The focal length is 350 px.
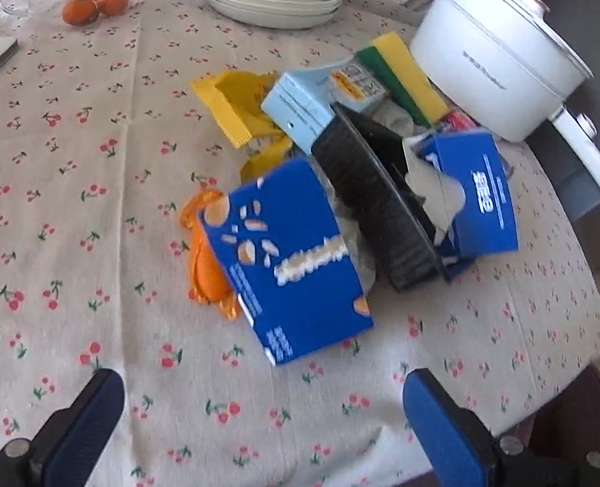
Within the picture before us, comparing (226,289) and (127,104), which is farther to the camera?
(127,104)

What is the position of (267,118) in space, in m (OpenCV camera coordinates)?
(-0.021, -0.085, 0.227)

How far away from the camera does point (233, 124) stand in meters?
0.21

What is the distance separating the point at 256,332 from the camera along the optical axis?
17.3 centimetres

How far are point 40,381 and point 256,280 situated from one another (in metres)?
0.13

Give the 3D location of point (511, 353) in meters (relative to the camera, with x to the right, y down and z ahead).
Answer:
(0.173, 0.082, 0.237)

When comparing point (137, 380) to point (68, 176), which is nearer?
point (137, 380)

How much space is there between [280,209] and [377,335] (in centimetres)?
10.9

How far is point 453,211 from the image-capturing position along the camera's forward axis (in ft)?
0.75

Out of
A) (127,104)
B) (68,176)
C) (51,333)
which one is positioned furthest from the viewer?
(127,104)

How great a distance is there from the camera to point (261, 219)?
0.533ft

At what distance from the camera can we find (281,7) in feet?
1.06

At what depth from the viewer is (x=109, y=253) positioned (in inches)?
7.45

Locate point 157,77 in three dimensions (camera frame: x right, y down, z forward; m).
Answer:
(-0.122, -0.152, 0.272)

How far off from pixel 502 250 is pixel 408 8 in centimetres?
49.3

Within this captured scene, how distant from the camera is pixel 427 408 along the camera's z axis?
0.299ft

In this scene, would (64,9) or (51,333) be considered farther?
(64,9)

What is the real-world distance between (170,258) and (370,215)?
0.12 meters

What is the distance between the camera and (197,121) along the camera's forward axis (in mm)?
259

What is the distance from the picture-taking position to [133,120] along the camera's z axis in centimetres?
24.2

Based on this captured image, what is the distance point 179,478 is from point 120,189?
0.590 feet

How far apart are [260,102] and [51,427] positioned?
221 millimetres

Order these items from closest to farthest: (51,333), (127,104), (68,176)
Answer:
(51,333) → (68,176) → (127,104)
